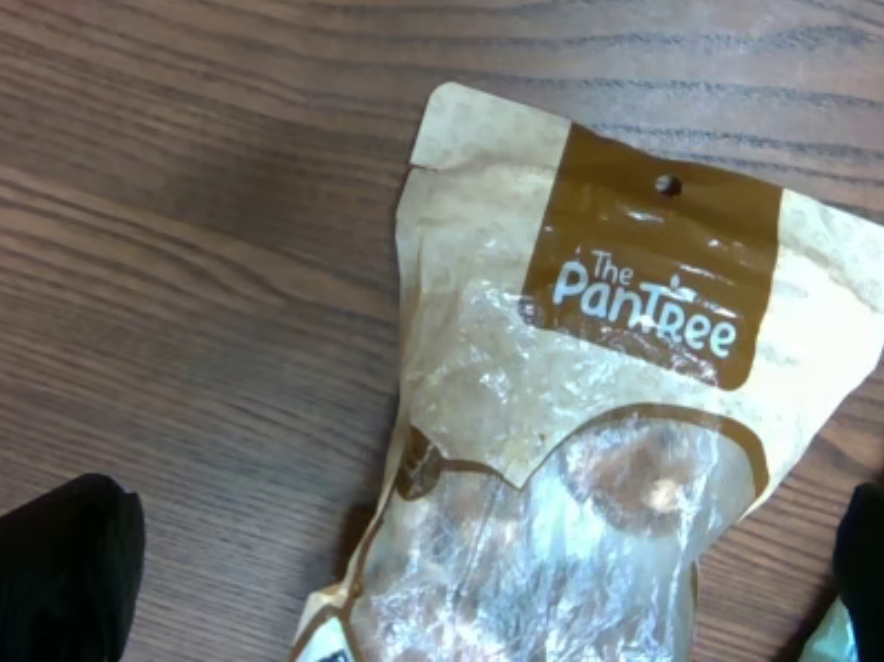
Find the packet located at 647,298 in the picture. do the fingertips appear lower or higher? Lower.
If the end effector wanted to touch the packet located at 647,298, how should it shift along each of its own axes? 49 millimetres right, 27 millimetres down, 110 millimetres forward.
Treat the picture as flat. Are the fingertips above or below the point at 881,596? Above.
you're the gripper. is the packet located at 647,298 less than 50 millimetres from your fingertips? Nope.
